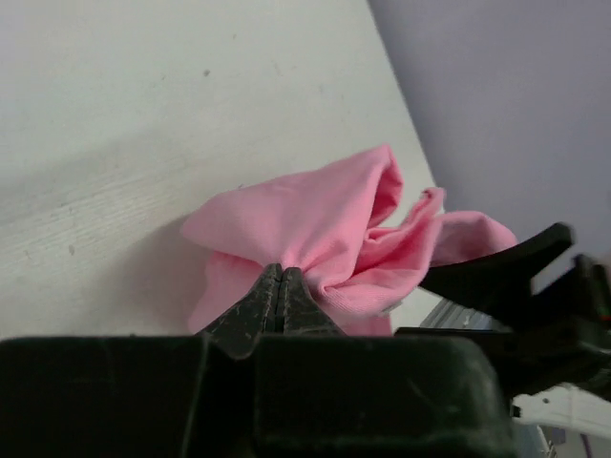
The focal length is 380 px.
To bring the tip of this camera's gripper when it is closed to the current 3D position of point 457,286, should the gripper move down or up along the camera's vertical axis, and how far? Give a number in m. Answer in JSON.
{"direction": "down", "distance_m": 0.027}

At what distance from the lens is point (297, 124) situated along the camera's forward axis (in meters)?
0.527

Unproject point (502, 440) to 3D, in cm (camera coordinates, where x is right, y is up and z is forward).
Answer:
(1.6, -1.6, 2.9)

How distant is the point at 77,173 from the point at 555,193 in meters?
0.720

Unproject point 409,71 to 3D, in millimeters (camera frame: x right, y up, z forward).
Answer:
(215, 313, 722)

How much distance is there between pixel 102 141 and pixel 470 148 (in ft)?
2.060

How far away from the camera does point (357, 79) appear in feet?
2.047

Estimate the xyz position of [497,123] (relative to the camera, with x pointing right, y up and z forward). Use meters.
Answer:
(0.354, 0.194, 0.659)

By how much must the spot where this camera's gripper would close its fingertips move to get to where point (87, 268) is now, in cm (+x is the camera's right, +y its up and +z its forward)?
(-18.9, -1.6, 19.3)

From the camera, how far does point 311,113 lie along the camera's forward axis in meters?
0.547

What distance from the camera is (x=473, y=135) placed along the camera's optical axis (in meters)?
0.696

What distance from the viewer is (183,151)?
16.38 inches

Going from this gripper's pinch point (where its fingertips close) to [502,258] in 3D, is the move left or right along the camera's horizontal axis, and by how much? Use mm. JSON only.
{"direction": "right", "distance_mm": 160}

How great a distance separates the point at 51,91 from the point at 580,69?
69.2 cm

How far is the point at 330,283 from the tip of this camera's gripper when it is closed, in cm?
2.4

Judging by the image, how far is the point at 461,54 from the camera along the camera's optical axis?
64.8 centimetres

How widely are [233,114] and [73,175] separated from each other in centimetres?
19.7

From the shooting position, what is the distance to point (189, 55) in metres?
0.434

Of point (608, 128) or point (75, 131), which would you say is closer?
point (75, 131)

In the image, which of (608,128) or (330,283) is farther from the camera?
(608,128)

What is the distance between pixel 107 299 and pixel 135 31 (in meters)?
0.281

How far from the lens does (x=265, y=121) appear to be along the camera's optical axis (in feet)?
1.617

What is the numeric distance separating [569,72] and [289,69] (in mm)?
425

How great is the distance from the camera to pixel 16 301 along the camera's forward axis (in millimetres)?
308

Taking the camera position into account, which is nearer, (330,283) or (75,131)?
(330,283)

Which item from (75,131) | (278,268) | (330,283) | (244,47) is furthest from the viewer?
(244,47)

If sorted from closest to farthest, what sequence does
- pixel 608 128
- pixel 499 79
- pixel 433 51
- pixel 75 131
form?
pixel 75 131 → pixel 608 128 → pixel 499 79 → pixel 433 51
